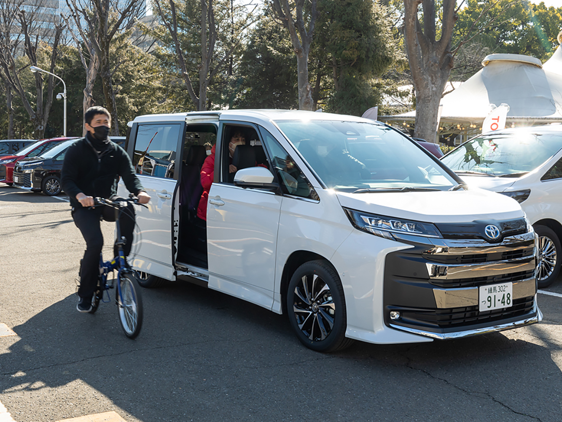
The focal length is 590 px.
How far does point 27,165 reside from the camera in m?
18.4

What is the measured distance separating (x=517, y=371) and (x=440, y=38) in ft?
36.8

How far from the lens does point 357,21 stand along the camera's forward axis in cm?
3032

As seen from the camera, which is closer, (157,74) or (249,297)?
(249,297)

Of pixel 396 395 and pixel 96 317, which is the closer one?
pixel 396 395

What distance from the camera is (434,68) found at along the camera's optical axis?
14.0 m

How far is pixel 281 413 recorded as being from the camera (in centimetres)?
355

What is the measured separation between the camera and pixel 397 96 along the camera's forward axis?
122 feet

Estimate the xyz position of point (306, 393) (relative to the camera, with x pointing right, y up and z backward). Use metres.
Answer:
(0.16, -1.18, -3.84)

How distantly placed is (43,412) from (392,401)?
2.12m

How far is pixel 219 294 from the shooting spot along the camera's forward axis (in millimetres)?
6531

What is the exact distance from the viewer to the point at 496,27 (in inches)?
2442

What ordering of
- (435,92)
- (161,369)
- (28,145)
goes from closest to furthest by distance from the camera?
(161,369) → (435,92) → (28,145)

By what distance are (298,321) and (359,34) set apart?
92.1ft

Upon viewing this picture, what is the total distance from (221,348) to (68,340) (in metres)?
1.28

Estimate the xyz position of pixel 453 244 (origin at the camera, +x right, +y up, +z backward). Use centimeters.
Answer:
(116, -23, -398)

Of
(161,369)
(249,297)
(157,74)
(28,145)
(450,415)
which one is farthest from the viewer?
(157,74)

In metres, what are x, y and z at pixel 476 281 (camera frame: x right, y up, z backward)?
(1.35, -0.49, -4.09)

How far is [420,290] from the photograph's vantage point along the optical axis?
398cm

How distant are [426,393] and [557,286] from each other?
384 centimetres

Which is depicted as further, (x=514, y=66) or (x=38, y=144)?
(x=514, y=66)

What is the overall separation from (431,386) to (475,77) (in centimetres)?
2615

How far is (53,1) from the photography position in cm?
3135
